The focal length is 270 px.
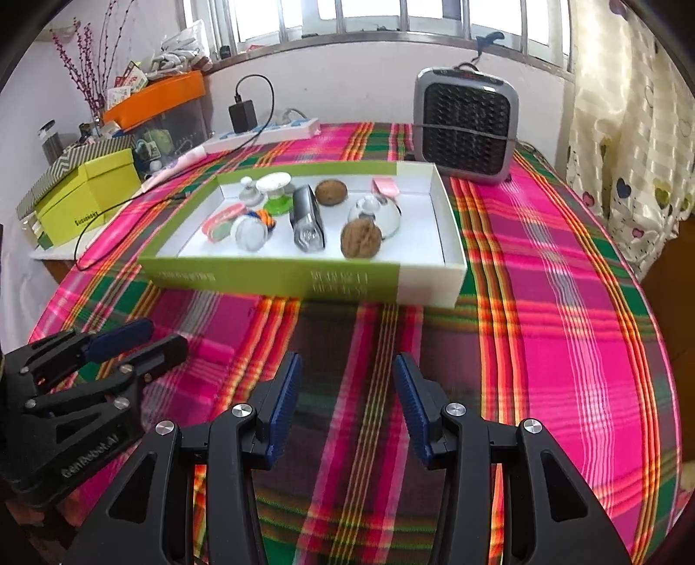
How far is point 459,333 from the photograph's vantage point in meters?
0.15

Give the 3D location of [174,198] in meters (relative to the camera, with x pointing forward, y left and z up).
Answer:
(0.312, 0.248, 0.135)

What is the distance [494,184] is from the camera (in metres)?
0.26

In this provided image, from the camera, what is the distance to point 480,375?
0.420ft

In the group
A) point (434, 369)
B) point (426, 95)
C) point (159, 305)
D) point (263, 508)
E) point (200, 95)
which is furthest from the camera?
point (200, 95)

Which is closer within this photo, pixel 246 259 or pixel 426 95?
pixel 246 259

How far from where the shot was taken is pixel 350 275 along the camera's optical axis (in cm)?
14.8

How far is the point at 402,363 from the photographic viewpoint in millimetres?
109

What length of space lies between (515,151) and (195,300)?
1.780ft

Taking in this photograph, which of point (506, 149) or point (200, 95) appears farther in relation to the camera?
point (200, 95)

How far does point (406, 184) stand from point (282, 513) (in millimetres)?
274

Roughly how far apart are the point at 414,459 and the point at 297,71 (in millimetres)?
702

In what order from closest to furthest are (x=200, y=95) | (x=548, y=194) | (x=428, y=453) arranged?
1. (x=428, y=453)
2. (x=548, y=194)
3. (x=200, y=95)

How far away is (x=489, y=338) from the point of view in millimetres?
142

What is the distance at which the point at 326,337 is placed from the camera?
0.15m

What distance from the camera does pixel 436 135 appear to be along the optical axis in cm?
24.0

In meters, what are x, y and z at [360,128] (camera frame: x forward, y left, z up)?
(0.449, -0.029, 0.316)

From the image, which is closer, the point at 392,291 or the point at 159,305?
the point at 392,291

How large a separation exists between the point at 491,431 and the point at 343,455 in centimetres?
7.0

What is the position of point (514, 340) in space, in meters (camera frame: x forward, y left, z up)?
(0.138, -0.103, -0.030)

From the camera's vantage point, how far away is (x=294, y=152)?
0.37 m

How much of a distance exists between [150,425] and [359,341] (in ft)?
0.47

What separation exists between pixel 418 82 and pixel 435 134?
0.06 m
